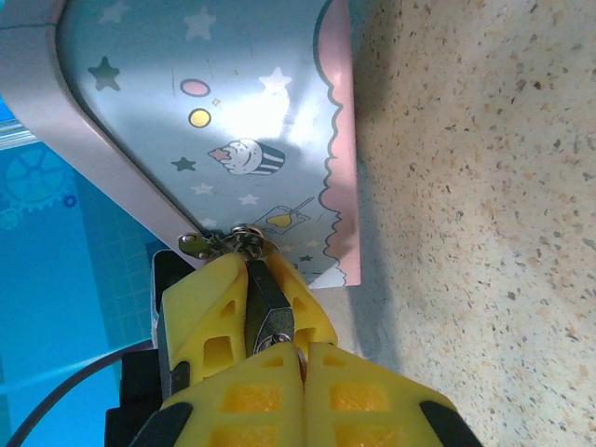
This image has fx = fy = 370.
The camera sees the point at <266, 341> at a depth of 11.5 cm.
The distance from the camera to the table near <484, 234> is 13.8 cm.
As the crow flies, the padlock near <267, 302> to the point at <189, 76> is 6.6 cm.
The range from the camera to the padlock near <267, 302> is 11.2 cm.
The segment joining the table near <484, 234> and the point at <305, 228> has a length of 6.8 cm.
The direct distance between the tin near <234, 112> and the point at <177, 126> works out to 1.6 cm.
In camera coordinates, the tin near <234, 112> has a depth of 9.7 cm.
